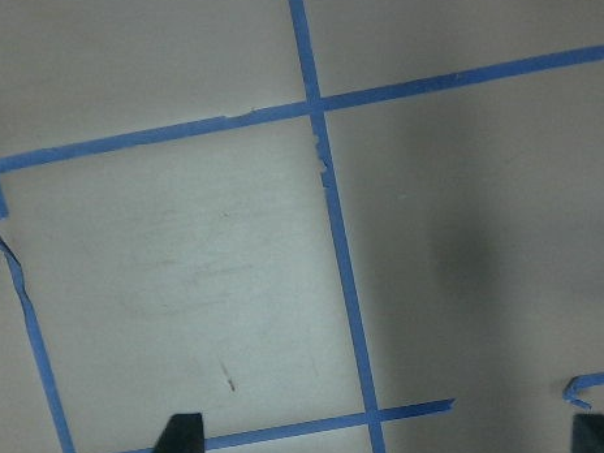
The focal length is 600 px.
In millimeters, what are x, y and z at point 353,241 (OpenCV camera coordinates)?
(38, 11, 441)

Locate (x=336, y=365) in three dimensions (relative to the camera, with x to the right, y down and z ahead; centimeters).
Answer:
(2.6, 10.5, 46.1)

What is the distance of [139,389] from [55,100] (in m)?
0.224

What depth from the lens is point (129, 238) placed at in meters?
0.452

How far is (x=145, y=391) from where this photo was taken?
1.559 feet

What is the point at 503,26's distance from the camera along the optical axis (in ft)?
1.326

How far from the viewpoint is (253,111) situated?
1.401 ft

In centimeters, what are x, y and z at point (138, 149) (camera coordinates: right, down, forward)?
(-11.6, -5.6, 43.8)

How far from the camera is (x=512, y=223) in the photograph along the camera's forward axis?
1.414 feet

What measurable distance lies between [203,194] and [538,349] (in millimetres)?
275

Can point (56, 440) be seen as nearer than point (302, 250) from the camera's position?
No

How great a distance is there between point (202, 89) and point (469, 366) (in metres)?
0.284

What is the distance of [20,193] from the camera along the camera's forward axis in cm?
45.0

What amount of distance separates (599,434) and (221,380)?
0.370 m

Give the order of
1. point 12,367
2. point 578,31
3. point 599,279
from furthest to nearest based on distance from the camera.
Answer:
point 12,367 → point 599,279 → point 578,31

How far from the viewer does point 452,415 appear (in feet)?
1.520

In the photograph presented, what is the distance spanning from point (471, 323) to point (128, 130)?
0.288 m

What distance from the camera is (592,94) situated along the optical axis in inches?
16.11

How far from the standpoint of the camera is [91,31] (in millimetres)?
423

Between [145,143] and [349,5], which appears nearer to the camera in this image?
[349,5]

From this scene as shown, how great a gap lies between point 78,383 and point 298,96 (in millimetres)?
276

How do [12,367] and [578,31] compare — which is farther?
[12,367]

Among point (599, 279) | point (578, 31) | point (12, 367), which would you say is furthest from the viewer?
point (12, 367)
